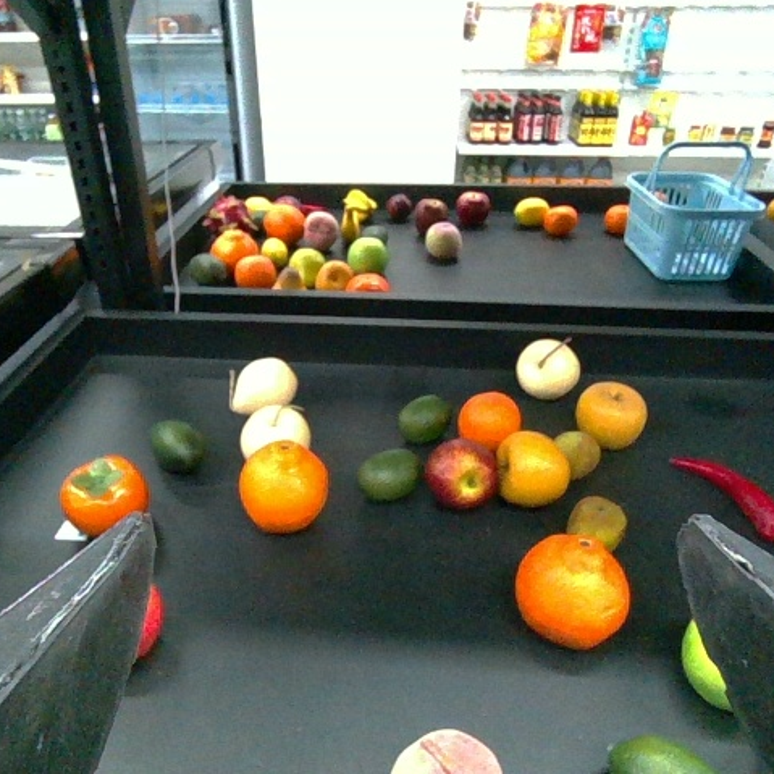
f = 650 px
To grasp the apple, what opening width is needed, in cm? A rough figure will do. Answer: 8 cm.
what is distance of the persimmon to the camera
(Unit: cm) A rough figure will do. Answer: 68 cm.
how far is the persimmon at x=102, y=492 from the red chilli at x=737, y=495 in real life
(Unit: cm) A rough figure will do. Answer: 71 cm.
